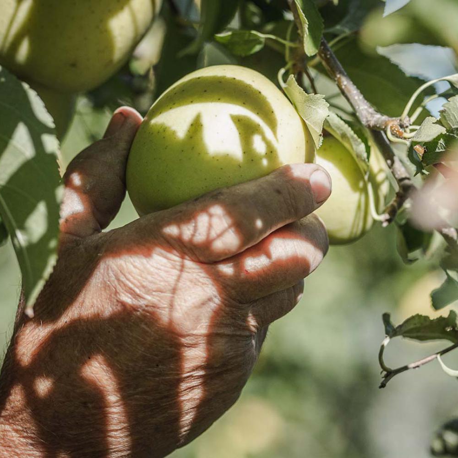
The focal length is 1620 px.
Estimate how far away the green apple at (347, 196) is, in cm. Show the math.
Opposite edges: (334, 137), (334, 245)
True size ≈ 4.4 cm
Size in the image = 245 − 137 = 108 px
Depth = focal length × true size ÷ size in the image = 1620 × 4.4 ÷ 108 = 66.0 cm
